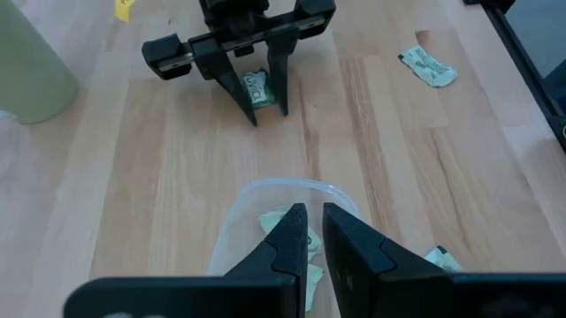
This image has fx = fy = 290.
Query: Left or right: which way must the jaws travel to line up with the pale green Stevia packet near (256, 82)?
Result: Left!
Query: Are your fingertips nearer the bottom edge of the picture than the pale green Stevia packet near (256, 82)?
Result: Yes.
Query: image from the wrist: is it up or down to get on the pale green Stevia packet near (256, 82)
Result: Move the hand up.
